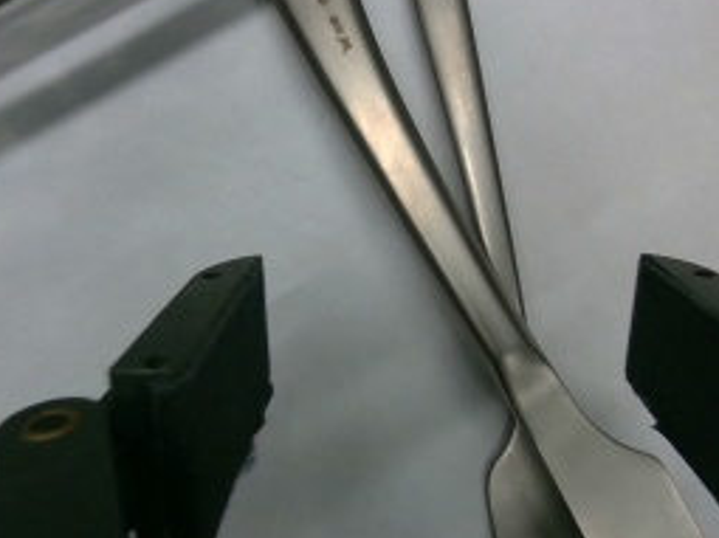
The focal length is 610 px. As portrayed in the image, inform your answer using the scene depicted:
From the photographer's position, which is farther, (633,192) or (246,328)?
(633,192)

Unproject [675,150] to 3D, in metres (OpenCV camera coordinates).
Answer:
(0.072, -0.027, 0.133)

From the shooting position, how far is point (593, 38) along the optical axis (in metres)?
0.13

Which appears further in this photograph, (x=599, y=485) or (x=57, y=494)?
(x=599, y=485)

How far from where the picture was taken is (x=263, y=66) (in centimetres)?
12.6

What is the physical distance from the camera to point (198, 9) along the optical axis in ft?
0.41

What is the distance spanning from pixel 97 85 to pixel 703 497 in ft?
0.51

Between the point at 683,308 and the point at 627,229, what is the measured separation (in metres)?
0.05

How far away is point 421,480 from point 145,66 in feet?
0.33

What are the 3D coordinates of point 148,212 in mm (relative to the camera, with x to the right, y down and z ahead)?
(-41, -11, 122)

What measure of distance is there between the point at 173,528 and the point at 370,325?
6.4 centimetres

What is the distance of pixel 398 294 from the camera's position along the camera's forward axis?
126 millimetres

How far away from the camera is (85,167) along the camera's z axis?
0.398 feet

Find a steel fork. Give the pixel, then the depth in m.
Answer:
(517, 499), 0.126 m

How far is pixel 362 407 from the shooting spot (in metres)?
0.12

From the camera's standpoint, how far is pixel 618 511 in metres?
0.13

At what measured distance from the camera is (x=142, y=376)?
64 mm
